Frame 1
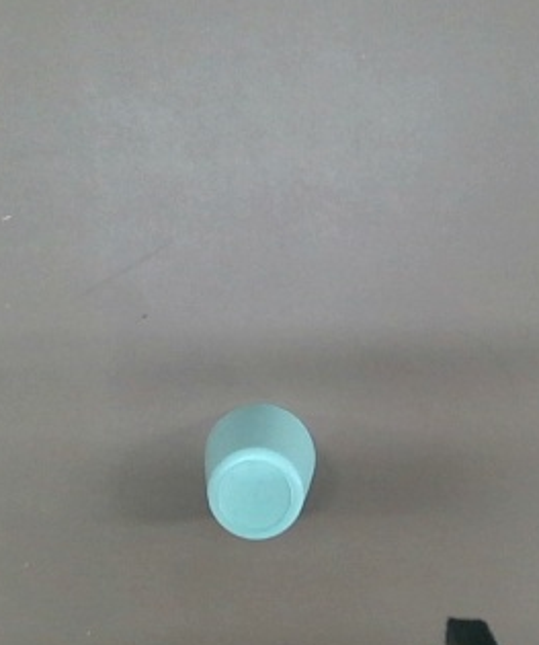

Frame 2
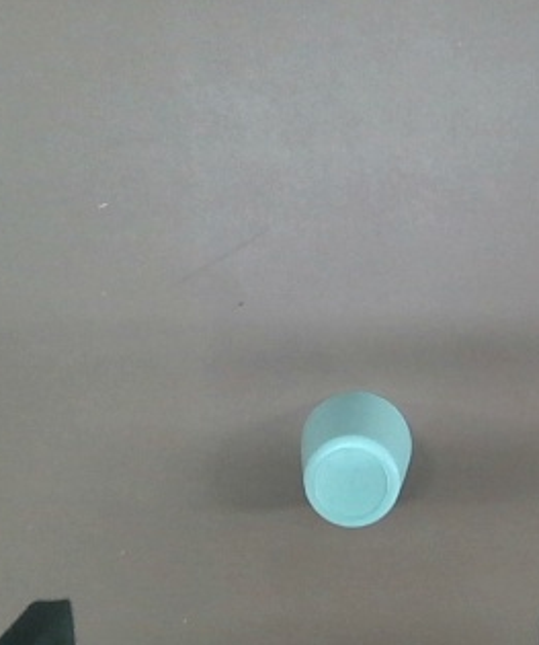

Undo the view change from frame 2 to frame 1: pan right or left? left
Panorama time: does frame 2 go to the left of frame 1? yes
